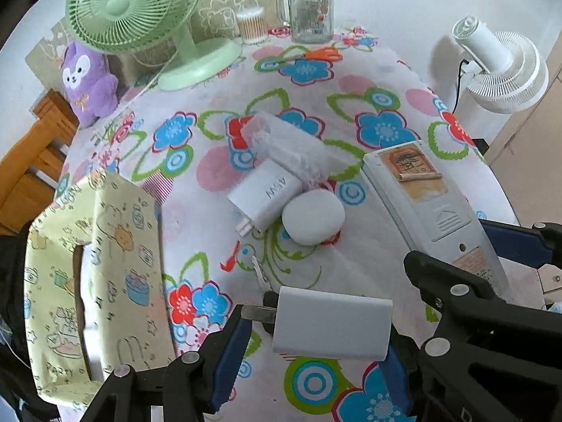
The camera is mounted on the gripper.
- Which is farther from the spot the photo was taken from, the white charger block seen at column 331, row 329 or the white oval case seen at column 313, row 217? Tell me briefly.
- Looks like the white oval case.
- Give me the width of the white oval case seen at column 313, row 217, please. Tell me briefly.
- It measures about 55 mm.
